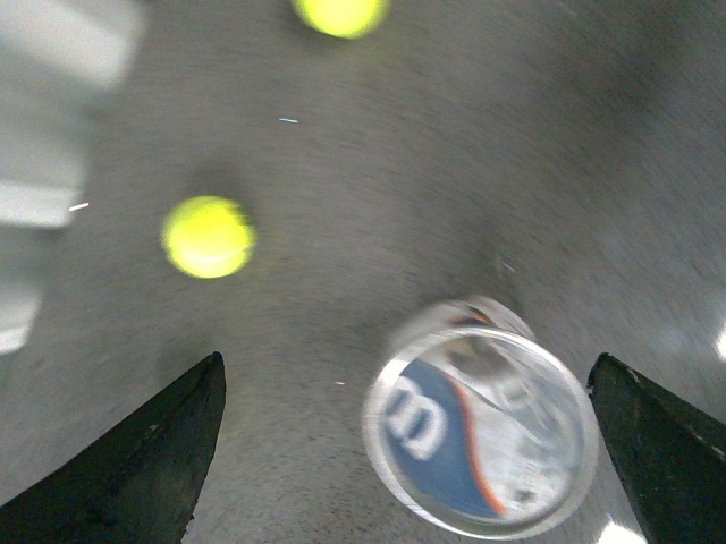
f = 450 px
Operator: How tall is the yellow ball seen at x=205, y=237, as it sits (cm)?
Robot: 6.2 centimetres
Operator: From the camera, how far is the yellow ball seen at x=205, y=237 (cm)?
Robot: 35.0 centimetres
